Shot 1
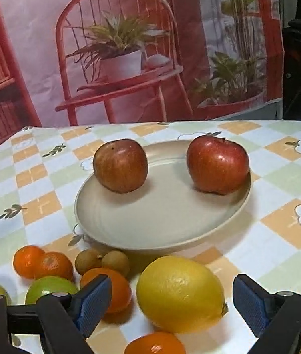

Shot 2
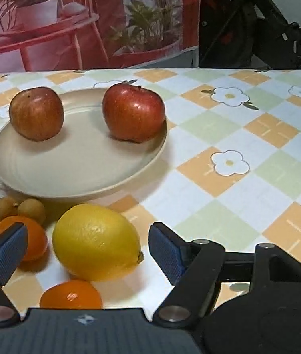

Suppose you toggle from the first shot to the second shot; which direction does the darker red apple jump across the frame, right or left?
left

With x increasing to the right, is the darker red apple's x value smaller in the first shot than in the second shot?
no

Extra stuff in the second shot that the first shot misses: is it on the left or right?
right

